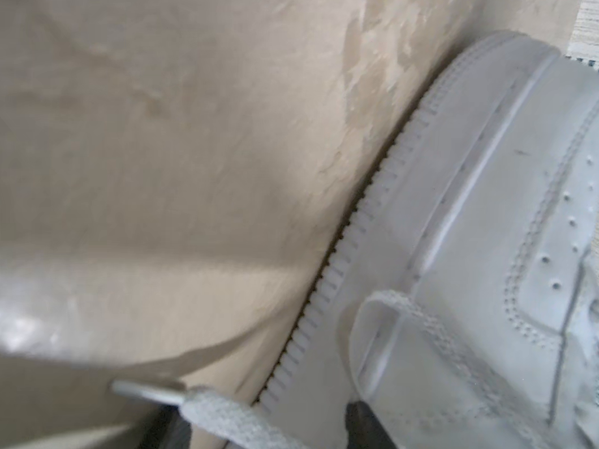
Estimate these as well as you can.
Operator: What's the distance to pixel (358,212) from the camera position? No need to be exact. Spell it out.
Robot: Thirteen centimetres
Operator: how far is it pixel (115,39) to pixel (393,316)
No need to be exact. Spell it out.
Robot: Ten centimetres
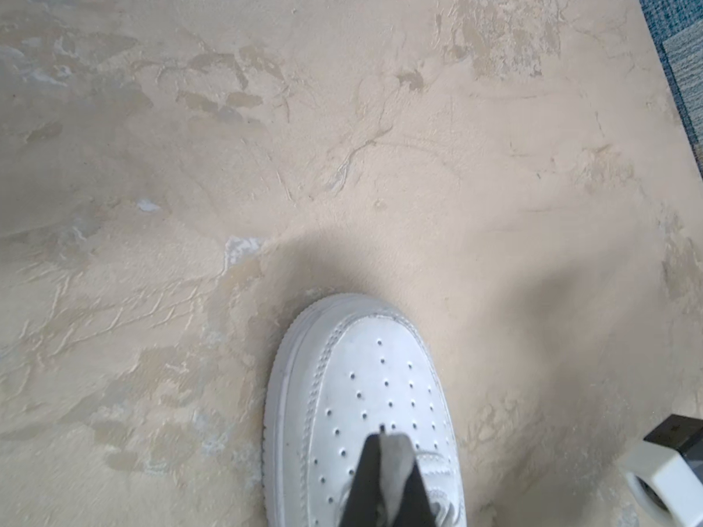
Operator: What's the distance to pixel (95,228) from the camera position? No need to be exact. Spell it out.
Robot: Nineteen centimetres
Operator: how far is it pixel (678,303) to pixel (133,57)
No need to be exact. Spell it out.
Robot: Forty-nine centimetres
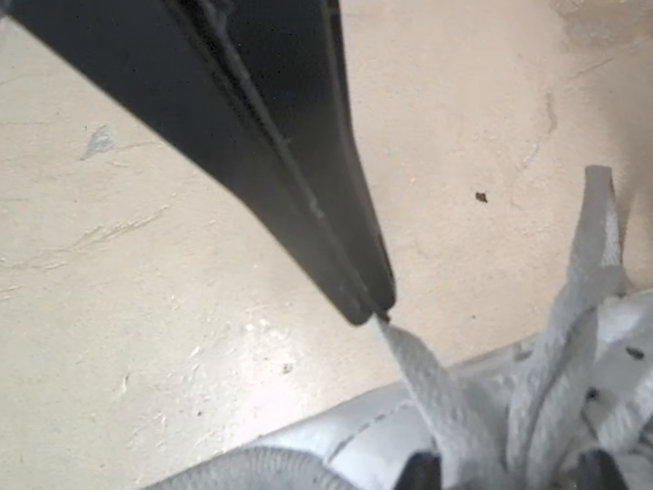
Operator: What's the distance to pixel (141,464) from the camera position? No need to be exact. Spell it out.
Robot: Twenty-seven centimetres
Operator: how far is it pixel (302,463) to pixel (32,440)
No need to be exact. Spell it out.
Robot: Nineteen centimetres
